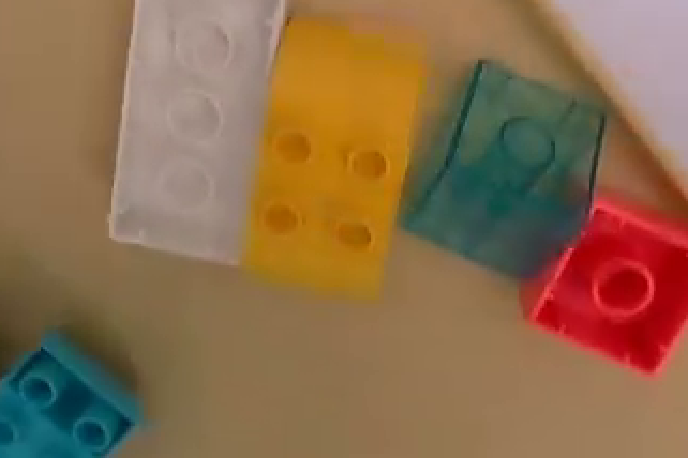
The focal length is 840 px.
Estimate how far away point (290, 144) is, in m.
0.179
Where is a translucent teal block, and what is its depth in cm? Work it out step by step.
Position in the image: (500, 193)
Edge pixels: (472, 260), (544, 84)
Size in pixels = √((544 − 472)² + (260 − 84)²) = 190 px
Actual size ≈ 4.3 cm
Depth = focal length × actual size ÷ size in pixels = 840 × 4.3 ÷ 190 = 19.0 cm
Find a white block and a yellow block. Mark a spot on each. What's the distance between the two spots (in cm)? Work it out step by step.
White block: pixel (208, 28), depth ≈ 18.2 cm
Yellow block: pixel (346, 86), depth ≈ 17.6 cm
Offset across the image ≈ 3.3 cm
Depth offset = 18.2 − 17.6 = 0.6 cm
Distance = √(offset across the image² + depth offset²) = √(3.3² + 0.6²) = 3.4 cm
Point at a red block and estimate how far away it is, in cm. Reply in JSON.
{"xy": [622, 294], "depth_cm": 18.3}
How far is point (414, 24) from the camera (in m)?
0.189
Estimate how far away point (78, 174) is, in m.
0.206
